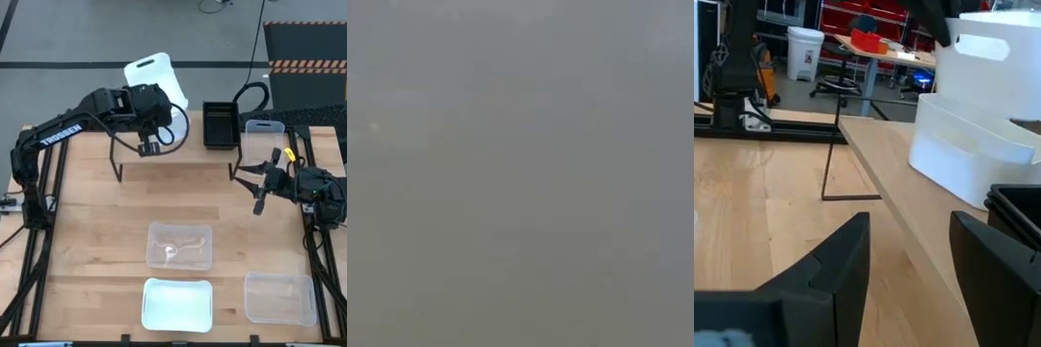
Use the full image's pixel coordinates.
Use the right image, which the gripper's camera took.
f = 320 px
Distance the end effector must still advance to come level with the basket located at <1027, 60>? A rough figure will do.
19 cm.

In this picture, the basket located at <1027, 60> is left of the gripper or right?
Right.

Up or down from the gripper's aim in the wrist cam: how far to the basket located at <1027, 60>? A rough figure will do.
Up by 5 cm.

